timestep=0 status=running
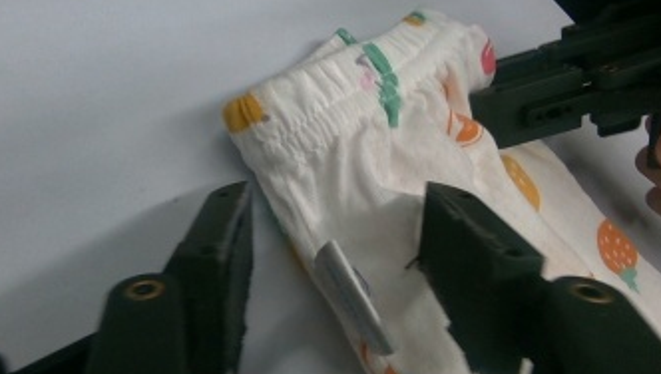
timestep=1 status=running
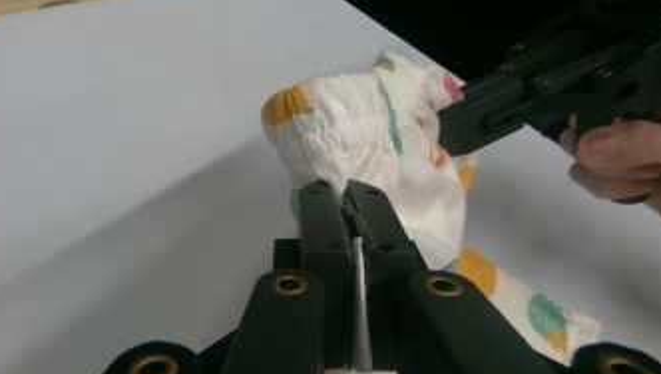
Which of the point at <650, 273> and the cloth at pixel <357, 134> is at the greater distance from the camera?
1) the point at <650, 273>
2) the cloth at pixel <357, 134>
1
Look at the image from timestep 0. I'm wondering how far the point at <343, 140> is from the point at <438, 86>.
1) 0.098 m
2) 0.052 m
2
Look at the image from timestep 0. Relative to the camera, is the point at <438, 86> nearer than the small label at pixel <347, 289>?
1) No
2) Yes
1
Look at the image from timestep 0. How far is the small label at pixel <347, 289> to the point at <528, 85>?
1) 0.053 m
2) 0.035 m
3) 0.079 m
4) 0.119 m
4
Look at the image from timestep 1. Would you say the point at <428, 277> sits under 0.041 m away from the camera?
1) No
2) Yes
1
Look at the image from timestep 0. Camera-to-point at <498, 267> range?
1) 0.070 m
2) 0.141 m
1
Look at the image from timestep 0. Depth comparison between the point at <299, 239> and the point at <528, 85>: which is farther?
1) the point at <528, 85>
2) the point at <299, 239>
1
